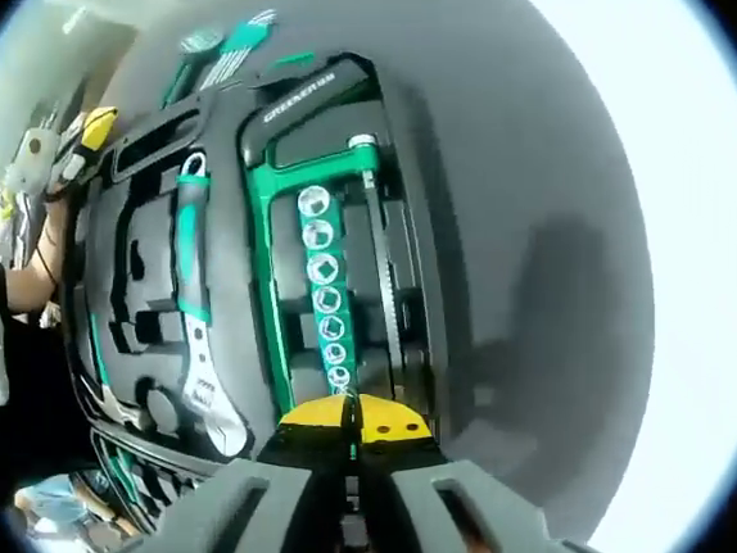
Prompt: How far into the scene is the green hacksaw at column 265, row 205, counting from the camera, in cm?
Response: ~14.2 cm

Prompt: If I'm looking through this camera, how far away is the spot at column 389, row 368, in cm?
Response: ~13.2 cm

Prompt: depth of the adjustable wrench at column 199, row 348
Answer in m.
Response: ~0.138 m

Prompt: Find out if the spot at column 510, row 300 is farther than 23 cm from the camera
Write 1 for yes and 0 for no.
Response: 0

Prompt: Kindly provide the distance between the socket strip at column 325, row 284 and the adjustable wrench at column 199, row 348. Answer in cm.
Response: ~9.1 cm

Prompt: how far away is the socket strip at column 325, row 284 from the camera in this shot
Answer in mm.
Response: ~131 mm

